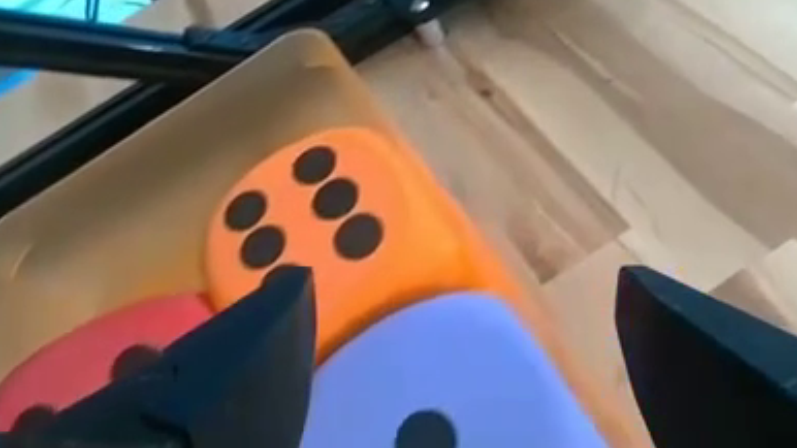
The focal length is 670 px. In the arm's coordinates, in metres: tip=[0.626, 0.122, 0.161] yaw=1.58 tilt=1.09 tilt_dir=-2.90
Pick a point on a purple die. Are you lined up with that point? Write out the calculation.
Purple die: pixel (455, 426)
Spot straight below the gripper: (577, 423)
Error right in the image ≈ -0.031 m
Error up in the image ≈ 0.002 m
Image right, in the arm's axes = (cos(yaw), sin(yaw)) = (cos(1.58), sin(1.58)) = (-0.009, 1.000)
Image up, in the arm's axes = (-sin(yaw), cos(yaw)) = (-1.000, -0.009)
Move = error right * image right + error up * image up = -0.031 * (-0.009, 1.000) + 0.002 * (-1.000, -0.009) = (-0.002, -0.031) m
Goal = tip + move = (0.626, 0.122) + (-0.002, -0.031) = (0.624, 0.091) m
Distance to move = sqrt((-0.002)^2 + (-0.031)^2) = 0.031 m
Lined up (within 0.02 m)? 0.031 >= 0.02, so no
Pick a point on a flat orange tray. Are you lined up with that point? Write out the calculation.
Flat orange tray: pixel (54, 246)
Spot straight below the gripper: (577, 423)
Error right in the image ≈ -0.238 m
Error up in the image ≈ 0.116 m
Image right, in the arm's axes = (cos(yaw), sin(yaw)) = (cos(1.58), sin(1.58)) = (-0.009, 1.000)
Image up, in the arm's axes = (-sin(yaw), cos(yaw)) = (-1.000, -0.009)
Move = error right * image right + error up * image up = -0.238 * (-0.009, 1.000) + 0.116 * (-1.000, -0.009) = (-0.114, -0.239) m
Goal = tip + move = (0.626, 0.122) + (-0.114, -0.239) = (0.512, -0.117) m
Distance to move = sqrt((-0.114)^2 + (-0.239)^2) = 0.265 m
Lined up (within 0.02 m)? 0.265 >= 0.02, so no
